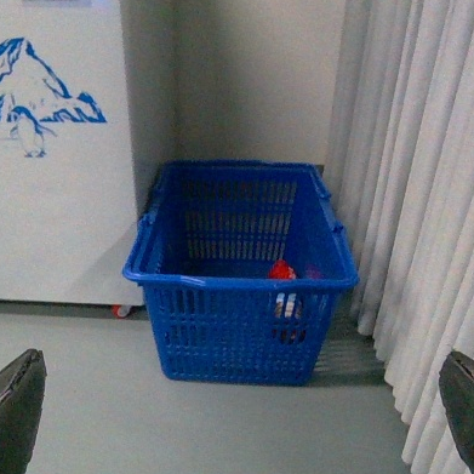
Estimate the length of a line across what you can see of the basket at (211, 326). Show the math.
Actual span ≈ 32.6 cm
Opposite edges: (125, 266), (356, 277)
Span in the image = sqrt((356 - 125)^2 + (277 - 266)^2) = 231 px
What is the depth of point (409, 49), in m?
0.675
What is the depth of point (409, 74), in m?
0.681
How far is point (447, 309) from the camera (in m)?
0.611
